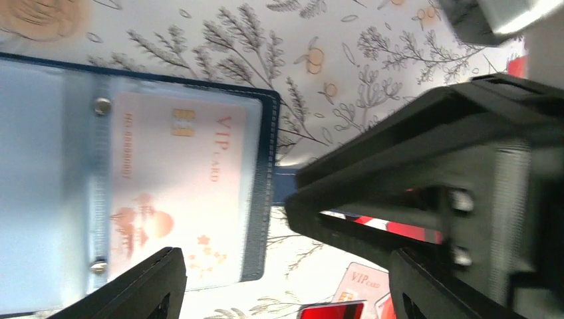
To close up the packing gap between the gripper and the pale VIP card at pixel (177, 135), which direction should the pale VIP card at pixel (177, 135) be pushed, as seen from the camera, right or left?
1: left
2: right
2
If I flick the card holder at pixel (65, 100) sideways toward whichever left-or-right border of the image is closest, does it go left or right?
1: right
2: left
2
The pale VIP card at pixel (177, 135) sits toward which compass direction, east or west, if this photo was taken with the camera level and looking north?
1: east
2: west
2
